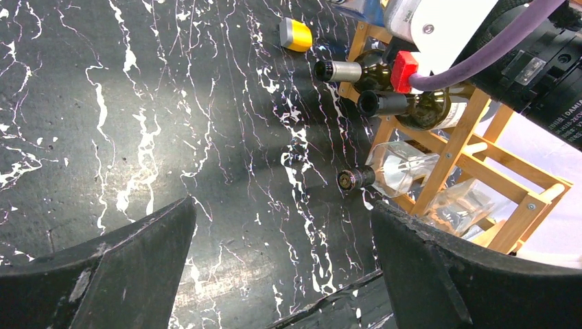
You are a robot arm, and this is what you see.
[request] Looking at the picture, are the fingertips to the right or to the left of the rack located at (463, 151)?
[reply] left
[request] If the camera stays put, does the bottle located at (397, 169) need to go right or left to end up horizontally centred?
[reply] left
